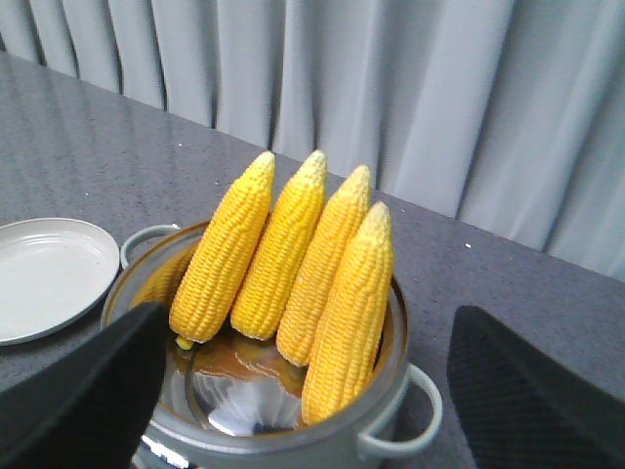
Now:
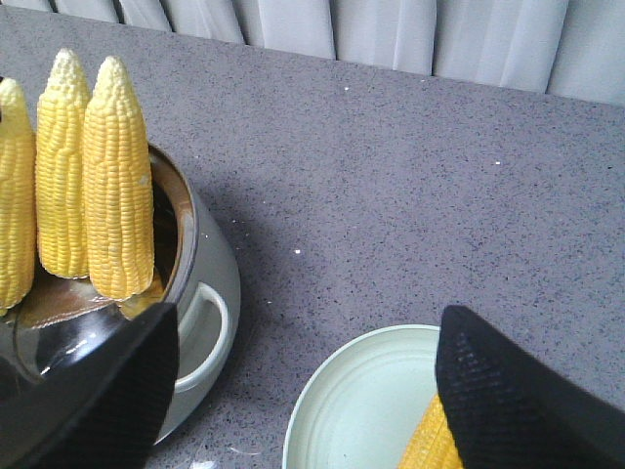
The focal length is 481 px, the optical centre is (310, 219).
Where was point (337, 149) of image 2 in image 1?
[462, 284]
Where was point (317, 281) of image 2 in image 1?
hidden
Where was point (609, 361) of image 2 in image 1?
out of view
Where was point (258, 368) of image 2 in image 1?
out of view
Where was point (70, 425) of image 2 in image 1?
on the gripper
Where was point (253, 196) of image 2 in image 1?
hidden
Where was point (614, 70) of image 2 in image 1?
out of view
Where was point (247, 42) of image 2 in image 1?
[376, 184]
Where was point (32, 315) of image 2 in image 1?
[210, 363]
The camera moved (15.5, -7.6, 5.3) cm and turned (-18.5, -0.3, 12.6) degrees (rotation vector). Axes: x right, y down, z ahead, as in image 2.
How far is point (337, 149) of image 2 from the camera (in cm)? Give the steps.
In image 1: (462, 284)
Lens distortion: small
Corrected for the turn = (462, 284) rotated by (18.5, 0.3, -12.6) degrees = (461, 92)
Parallax in x = 461 − 337 = 124 px
Pixels from centre = 461 − 310 = 151 px
Depth = (focal length × move right − pixels from centre × move ahead) ÷ parallax = (481 × 15.5 − 151 × 5.3) ÷ 124 = (7455.5 − 800.3) ÷ 124 = 6655.2 ÷ 124 = 53.7 cm
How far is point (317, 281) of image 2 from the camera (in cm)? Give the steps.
In image 1: hidden, so can't triangulate
Depth ≈ 44.6 cm
